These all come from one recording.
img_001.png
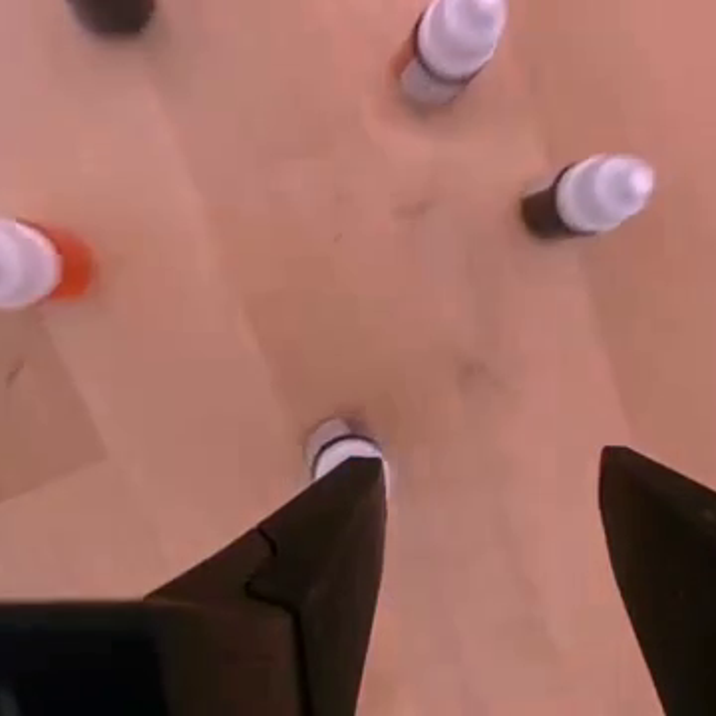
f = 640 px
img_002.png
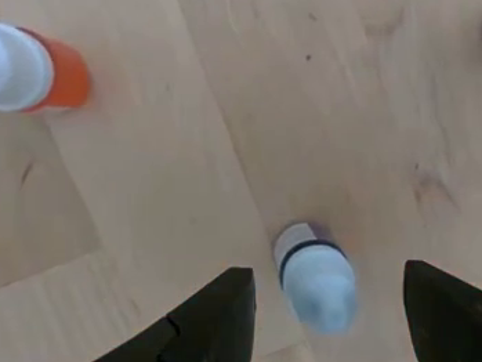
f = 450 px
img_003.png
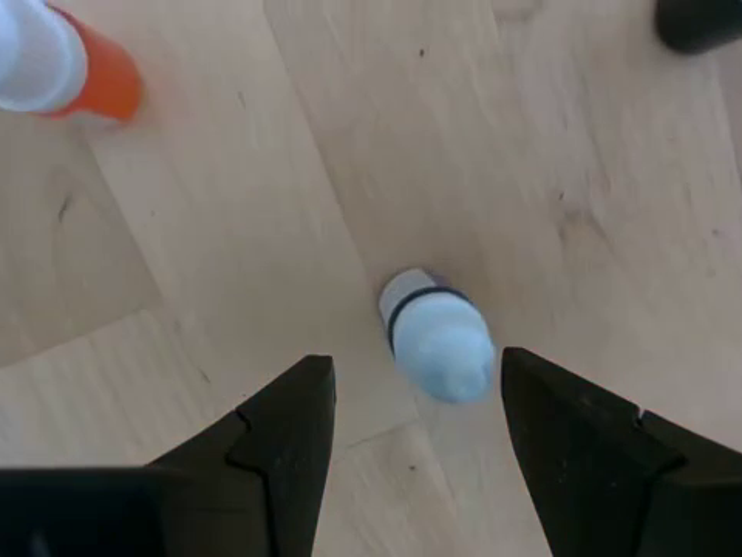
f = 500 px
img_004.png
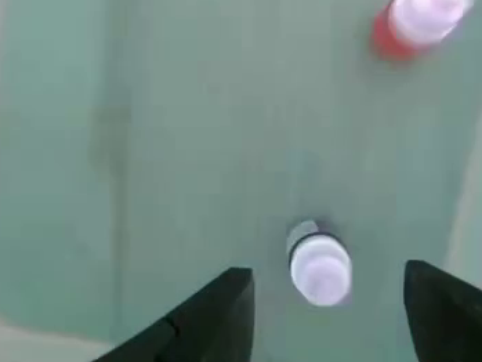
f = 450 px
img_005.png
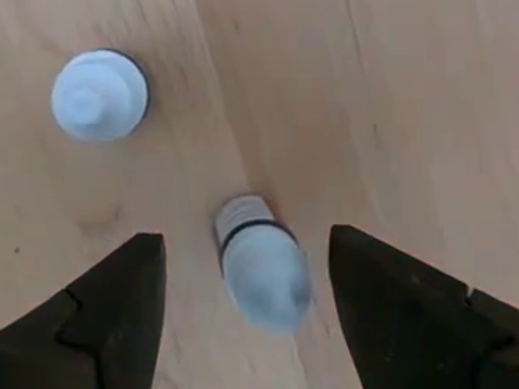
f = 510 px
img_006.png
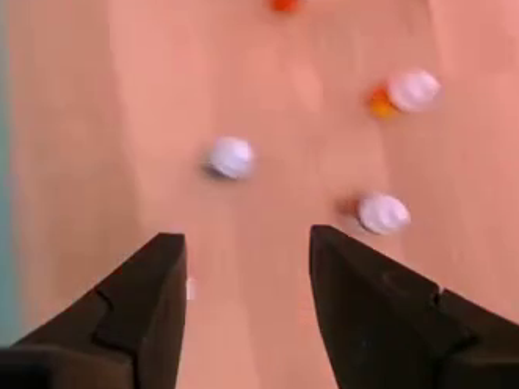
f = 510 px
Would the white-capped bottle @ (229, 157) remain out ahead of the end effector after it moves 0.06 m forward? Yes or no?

yes

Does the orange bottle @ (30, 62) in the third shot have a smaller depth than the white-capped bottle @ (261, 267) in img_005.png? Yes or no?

yes

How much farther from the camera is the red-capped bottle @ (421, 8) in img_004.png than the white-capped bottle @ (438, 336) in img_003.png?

0.035 m

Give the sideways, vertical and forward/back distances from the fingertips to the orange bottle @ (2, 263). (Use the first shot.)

0.089 m to the left, 0.032 m up and 0.018 m forward

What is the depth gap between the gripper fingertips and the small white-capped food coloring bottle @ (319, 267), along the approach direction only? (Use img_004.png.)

around 0.019 m

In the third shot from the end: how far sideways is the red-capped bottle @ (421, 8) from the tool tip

0.025 m to the right

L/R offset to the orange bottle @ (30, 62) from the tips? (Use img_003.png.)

0.060 m to the left

